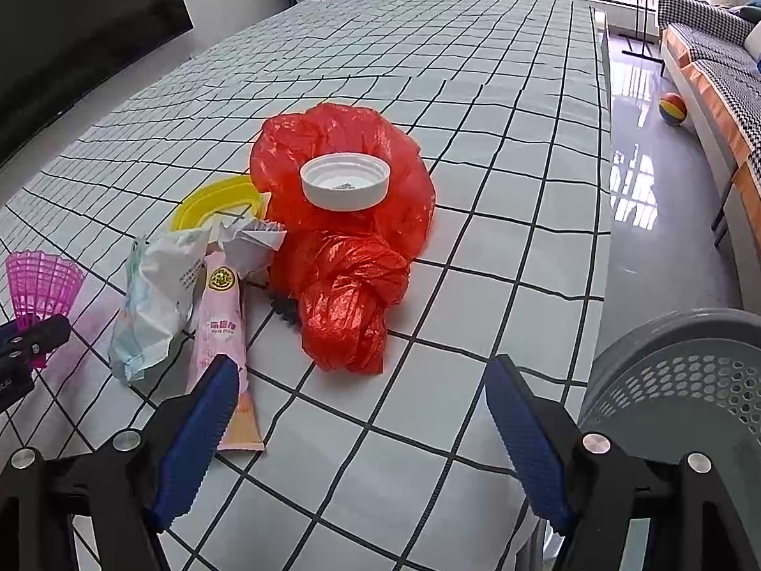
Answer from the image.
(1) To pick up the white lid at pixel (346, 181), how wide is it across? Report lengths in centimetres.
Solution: I'd say 3.7 centimetres.
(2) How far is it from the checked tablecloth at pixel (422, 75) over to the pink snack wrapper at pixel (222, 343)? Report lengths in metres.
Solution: They're about 0.349 metres apart.
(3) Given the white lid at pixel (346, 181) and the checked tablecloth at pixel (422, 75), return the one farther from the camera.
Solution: The checked tablecloth sits farther back.
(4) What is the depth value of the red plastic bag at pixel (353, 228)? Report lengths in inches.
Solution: 6.9 inches, roughly.
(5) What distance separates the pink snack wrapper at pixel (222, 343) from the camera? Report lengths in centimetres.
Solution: That's 17.3 centimetres.
